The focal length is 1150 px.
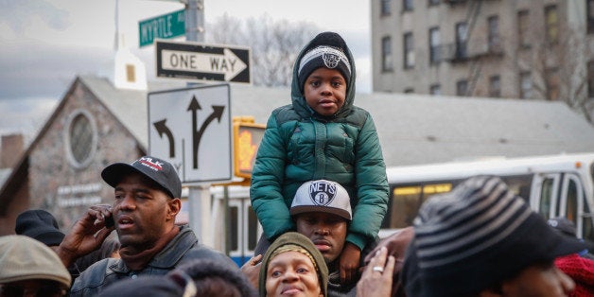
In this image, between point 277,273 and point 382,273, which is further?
point 277,273

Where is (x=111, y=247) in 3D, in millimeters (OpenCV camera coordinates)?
(-1055, 561, 6551)

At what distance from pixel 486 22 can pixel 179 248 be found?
56.1 m

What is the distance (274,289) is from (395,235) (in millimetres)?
1214

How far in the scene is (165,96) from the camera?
983 cm

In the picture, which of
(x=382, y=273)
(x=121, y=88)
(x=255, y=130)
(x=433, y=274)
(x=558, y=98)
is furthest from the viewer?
(x=558, y=98)

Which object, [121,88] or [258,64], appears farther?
[258,64]

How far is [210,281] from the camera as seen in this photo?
2709 mm

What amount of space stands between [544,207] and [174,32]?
9.85 m

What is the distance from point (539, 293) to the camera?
8.07ft

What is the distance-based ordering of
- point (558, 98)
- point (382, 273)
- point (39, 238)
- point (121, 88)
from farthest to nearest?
point (558, 98) → point (121, 88) → point (39, 238) → point (382, 273)

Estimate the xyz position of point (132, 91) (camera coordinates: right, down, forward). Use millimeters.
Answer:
(-4911, -1712, 34531)

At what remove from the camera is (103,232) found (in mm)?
5543

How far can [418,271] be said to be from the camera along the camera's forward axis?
8.30 ft

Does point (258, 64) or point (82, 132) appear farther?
point (258, 64)

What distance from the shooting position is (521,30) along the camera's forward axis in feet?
187

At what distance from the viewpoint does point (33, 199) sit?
128ft

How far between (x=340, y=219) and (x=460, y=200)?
8.93 feet

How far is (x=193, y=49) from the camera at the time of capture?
32.3ft

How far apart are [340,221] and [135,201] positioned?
0.91 metres

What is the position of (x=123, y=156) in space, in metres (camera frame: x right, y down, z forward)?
(-5.05, 0.23, 33.56)

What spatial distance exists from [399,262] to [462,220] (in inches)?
41.8

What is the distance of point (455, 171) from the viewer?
2108 cm
